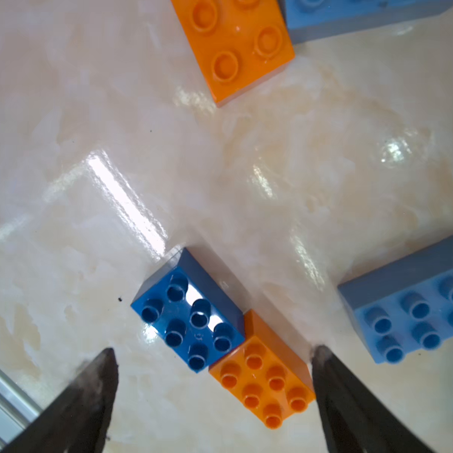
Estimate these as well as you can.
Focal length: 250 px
How far apart are the jaw tips and the orange brick near (261, 372)? Round it. 0.04 m
How far apart are the jaw tips and the small blue brick near (442, 291)? Round it. 0.10 m
